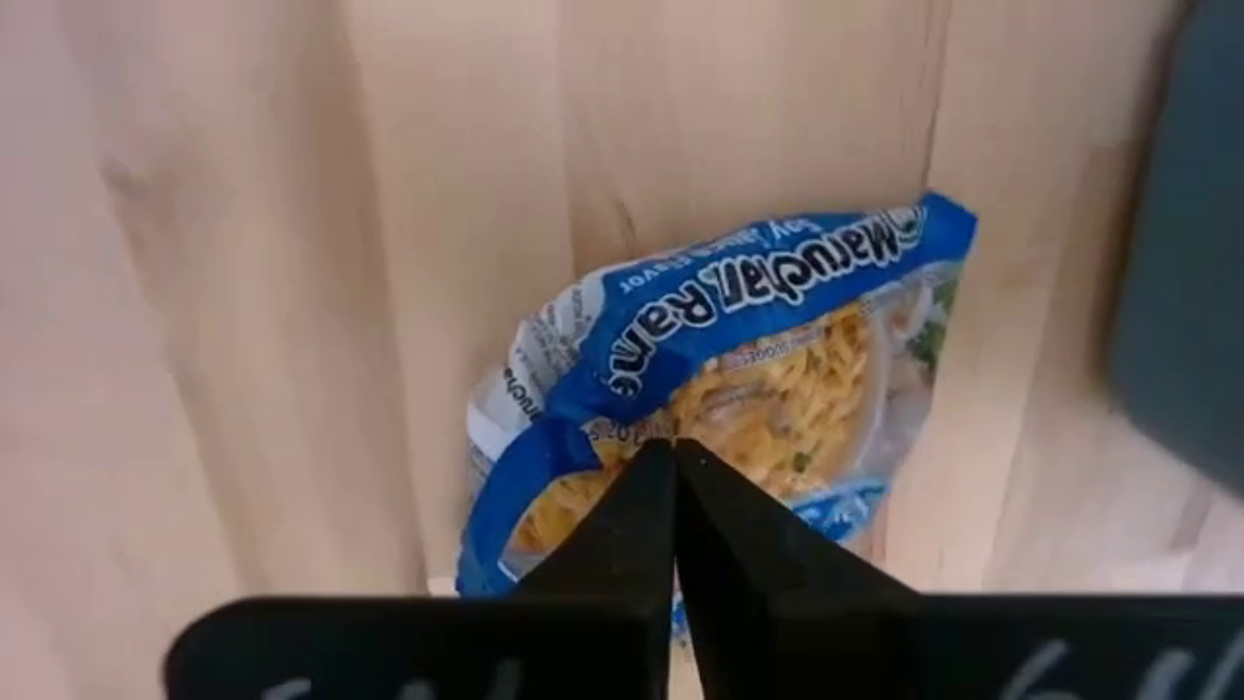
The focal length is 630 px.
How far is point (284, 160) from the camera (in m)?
0.125
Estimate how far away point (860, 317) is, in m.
0.129
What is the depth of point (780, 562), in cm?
6.3
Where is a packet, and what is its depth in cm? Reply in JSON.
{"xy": [749, 343], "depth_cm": 11.6}
